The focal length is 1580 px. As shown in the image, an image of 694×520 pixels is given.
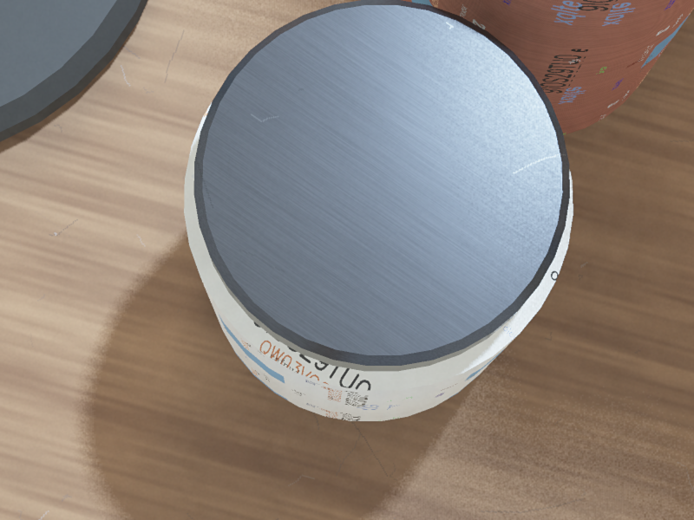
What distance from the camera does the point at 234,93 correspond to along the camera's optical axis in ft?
1.13

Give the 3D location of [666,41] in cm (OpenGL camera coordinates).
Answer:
(8.1, 5.6, -40.2)

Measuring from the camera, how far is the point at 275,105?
1.128ft

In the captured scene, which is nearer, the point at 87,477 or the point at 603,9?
the point at 603,9

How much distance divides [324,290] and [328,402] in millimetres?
67

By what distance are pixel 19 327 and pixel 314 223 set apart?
14.3 cm

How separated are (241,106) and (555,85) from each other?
98mm

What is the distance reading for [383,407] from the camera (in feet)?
1.30

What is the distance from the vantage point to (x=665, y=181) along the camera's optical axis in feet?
1.51

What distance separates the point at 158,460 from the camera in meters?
0.44

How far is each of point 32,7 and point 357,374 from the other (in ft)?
0.54

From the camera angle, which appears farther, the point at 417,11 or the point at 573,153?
the point at 573,153

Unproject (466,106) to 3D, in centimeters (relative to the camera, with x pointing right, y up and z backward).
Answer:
(2.6, 3.4, -34.5)

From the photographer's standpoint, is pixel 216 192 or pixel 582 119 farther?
pixel 582 119

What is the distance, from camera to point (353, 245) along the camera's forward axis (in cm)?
33.9

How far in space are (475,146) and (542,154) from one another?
15 millimetres

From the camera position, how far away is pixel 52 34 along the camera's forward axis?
44.7 cm

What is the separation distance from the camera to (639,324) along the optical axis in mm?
454

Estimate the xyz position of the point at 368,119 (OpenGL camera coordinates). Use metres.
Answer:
(0.005, 0.031, -0.344)

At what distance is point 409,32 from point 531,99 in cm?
3.1

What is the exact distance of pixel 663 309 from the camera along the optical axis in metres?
0.46
